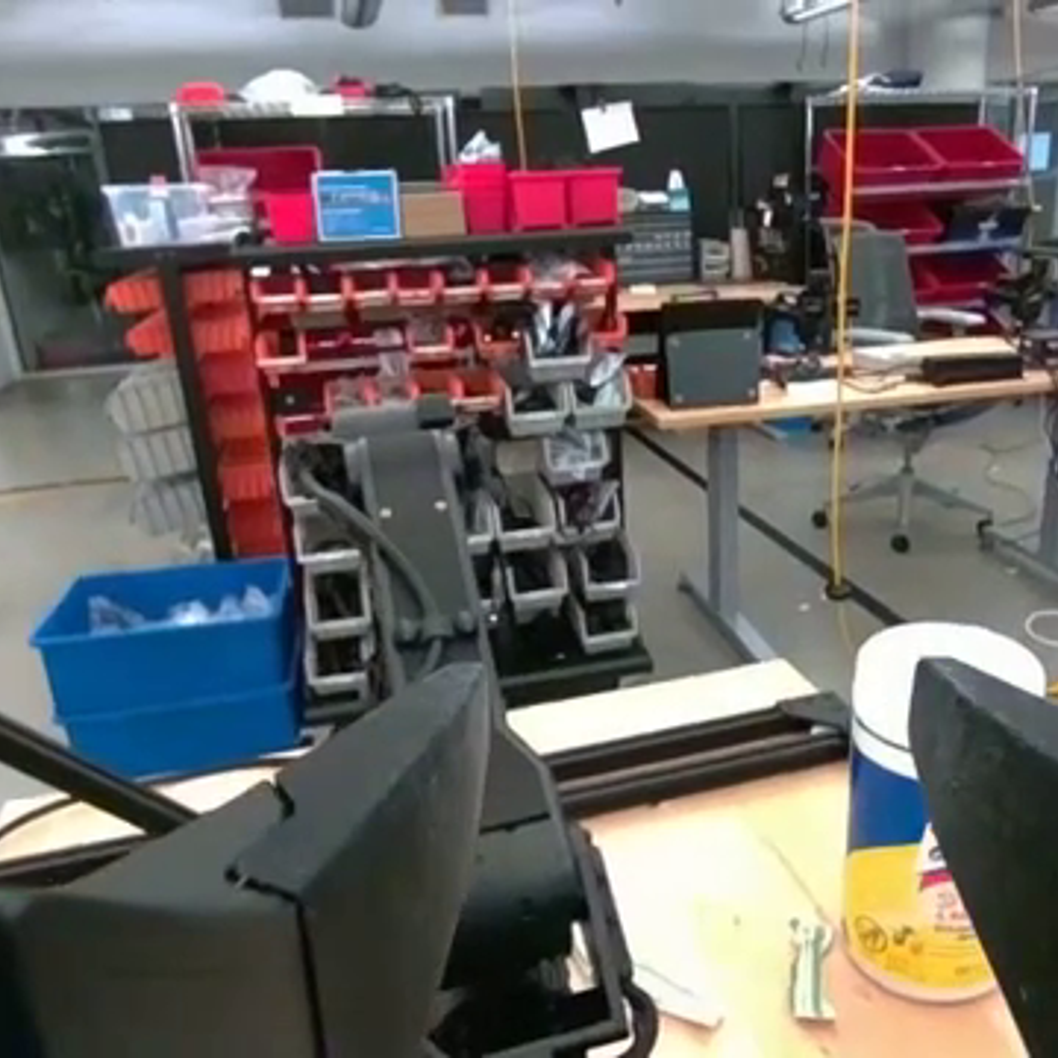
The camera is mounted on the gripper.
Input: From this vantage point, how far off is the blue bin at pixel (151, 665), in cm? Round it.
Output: 217 centimetres
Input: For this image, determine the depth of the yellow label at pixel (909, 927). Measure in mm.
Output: 563 millimetres
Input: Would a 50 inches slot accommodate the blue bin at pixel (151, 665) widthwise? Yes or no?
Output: yes
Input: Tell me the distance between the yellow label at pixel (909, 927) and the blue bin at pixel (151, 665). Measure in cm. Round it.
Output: 201 centimetres
